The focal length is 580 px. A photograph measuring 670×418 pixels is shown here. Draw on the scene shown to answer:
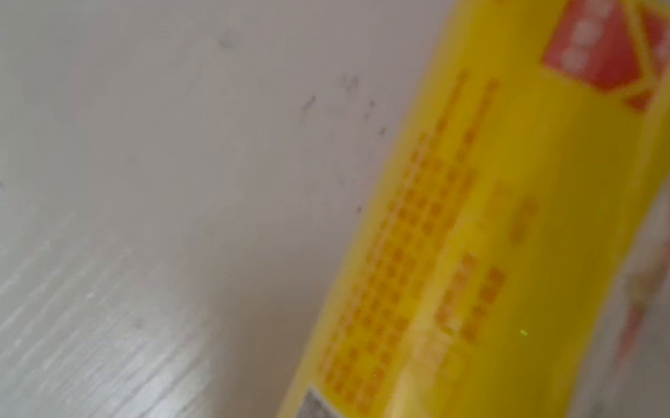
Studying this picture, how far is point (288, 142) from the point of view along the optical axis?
0.097 m

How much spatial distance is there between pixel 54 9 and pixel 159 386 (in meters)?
0.059

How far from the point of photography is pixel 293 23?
9.6cm

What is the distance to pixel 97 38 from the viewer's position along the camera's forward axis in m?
0.098

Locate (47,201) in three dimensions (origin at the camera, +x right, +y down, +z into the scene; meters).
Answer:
(-0.046, 0.000, 0.101)

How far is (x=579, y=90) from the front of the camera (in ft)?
0.185

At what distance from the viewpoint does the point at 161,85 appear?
0.098 m

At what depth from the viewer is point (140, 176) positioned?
99mm

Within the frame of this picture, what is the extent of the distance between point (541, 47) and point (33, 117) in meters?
0.080

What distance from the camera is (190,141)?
0.098 metres

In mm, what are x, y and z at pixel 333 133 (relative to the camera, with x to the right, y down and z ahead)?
(0, -11, 97)

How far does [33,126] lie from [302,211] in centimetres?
4.4

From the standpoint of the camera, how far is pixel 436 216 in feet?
0.198

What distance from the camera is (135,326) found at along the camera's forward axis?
102 mm

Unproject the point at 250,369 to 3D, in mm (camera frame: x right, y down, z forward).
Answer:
(-14, 27, 101)
